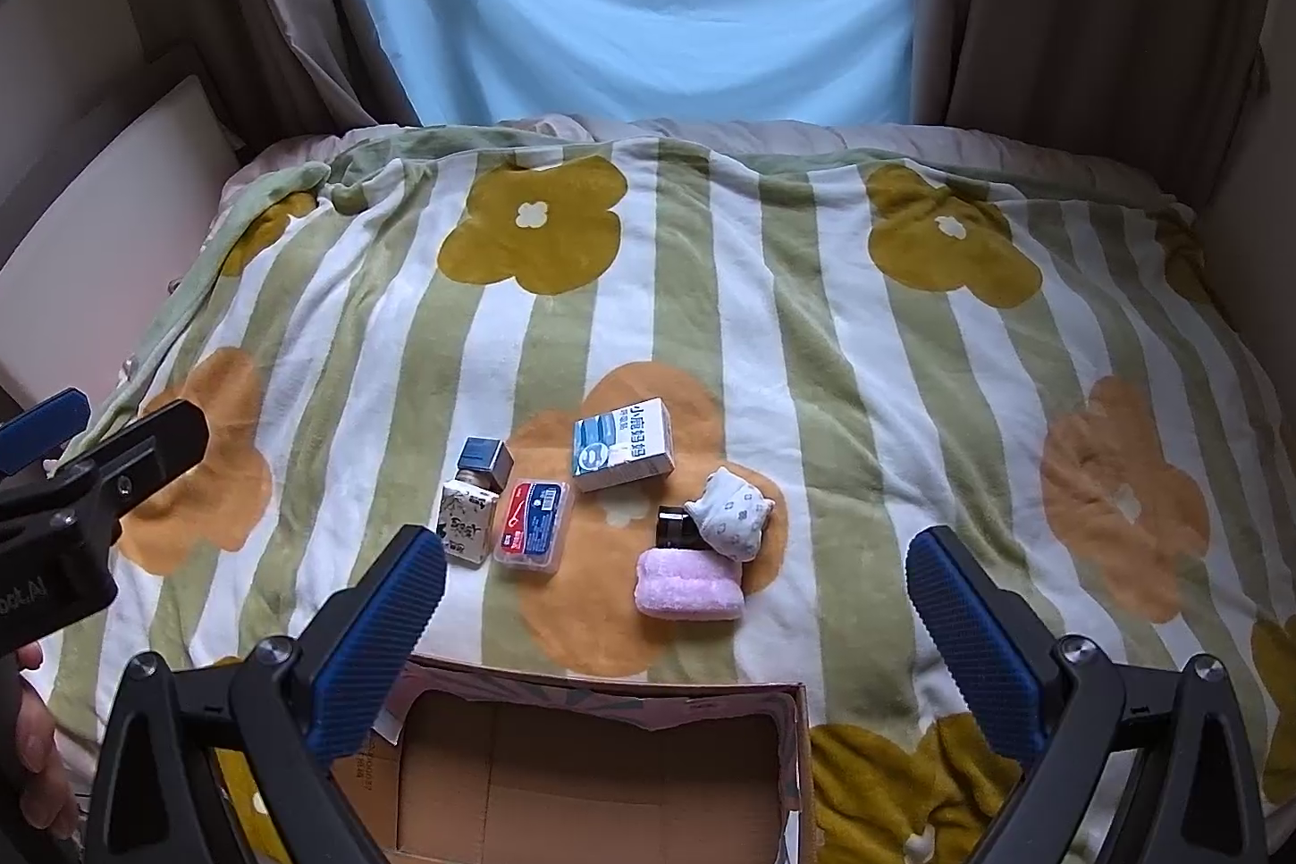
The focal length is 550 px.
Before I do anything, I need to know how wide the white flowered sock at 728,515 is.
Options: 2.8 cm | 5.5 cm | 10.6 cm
5.5 cm
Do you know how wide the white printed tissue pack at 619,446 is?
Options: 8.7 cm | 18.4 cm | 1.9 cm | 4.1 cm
8.7 cm
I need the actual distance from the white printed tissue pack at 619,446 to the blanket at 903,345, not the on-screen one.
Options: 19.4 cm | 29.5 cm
29.5 cm
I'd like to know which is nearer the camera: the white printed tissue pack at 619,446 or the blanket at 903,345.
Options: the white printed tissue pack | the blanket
the white printed tissue pack
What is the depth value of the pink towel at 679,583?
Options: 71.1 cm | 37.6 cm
37.6 cm
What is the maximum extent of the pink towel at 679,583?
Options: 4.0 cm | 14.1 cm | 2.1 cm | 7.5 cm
7.5 cm
